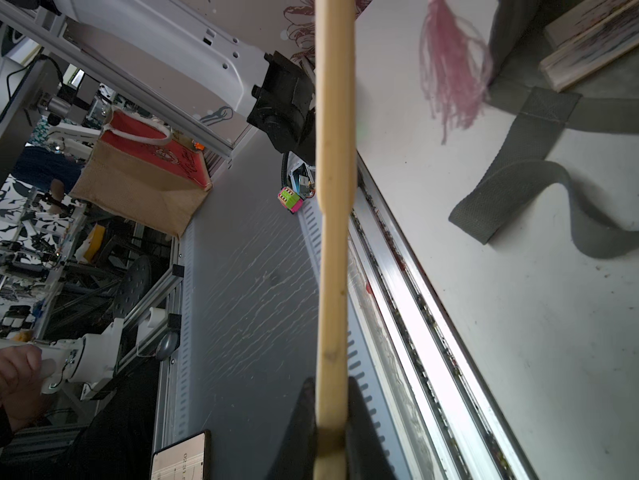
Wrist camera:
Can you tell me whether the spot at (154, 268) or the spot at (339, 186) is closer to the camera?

the spot at (339, 186)

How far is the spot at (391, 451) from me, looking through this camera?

24.9 cm

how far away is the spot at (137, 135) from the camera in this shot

67.5 cm

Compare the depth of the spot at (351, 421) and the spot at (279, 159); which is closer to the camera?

the spot at (351, 421)

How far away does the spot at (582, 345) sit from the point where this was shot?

18.7 cm

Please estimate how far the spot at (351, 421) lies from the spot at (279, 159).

51.7 cm

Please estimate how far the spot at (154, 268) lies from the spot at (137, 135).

57.7 cm

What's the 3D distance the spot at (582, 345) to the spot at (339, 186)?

23.4 cm

